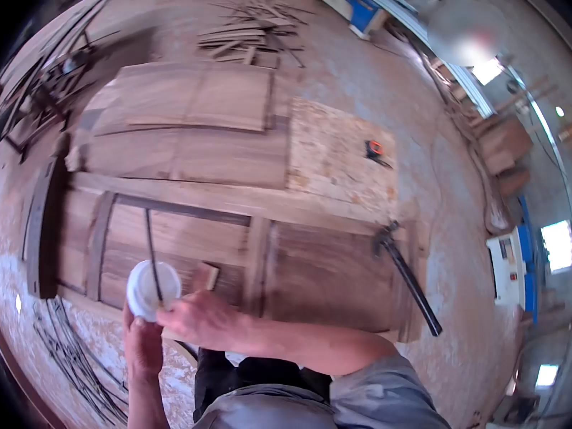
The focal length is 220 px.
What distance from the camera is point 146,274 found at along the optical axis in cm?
31.8

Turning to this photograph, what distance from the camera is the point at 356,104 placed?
1.773 m

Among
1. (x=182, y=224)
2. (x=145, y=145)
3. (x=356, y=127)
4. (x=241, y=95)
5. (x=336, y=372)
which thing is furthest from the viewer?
(x=356, y=127)

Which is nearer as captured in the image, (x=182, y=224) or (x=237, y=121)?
(x=182, y=224)

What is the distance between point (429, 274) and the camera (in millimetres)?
1482

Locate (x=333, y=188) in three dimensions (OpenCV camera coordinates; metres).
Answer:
(0.148, -0.082, 0.673)

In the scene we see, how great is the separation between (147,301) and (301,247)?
1.252ft

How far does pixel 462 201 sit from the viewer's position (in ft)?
5.991

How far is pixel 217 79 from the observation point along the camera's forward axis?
62.0cm

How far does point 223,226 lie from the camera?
0.518m

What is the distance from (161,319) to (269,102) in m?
0.663

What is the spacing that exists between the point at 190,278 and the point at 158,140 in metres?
0.419

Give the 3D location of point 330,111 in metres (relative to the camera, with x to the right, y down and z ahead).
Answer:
(0.163, -0.390, 0.754)

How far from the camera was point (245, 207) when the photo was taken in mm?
537

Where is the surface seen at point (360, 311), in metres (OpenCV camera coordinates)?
(0.203, 0.268, 0.538)

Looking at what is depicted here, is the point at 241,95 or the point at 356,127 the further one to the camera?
the point at 356,127

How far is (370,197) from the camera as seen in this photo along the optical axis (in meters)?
0.695

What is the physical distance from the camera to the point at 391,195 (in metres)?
0.732

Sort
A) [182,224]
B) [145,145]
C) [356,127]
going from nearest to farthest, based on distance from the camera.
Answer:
[182,224], [145,145], [356,127]

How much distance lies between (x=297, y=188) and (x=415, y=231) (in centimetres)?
40.9

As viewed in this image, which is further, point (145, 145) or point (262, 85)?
point (262, 85)

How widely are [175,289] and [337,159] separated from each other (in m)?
0.608

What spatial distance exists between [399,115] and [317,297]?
2.257 metres
